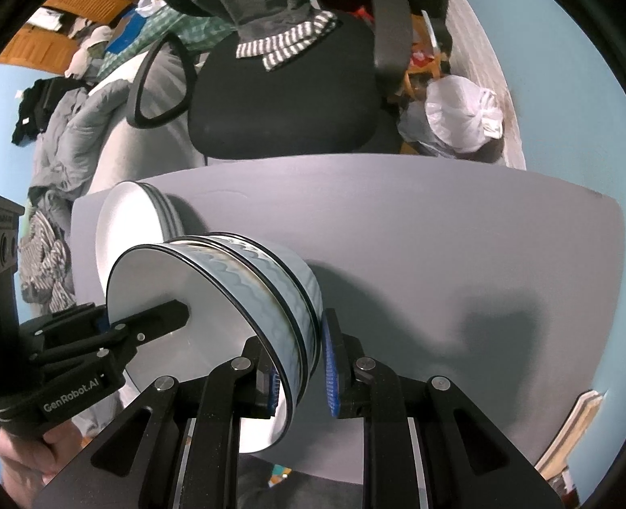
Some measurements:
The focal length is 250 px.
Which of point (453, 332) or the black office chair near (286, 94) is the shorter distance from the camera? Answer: point (453, 332)
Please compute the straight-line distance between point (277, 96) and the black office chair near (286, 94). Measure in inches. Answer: 0.8
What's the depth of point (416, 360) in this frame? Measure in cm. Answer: 20.0
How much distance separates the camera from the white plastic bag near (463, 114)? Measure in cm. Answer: 43.5
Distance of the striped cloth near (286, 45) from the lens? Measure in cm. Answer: 41.2
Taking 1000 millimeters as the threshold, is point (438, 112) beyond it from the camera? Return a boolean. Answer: false
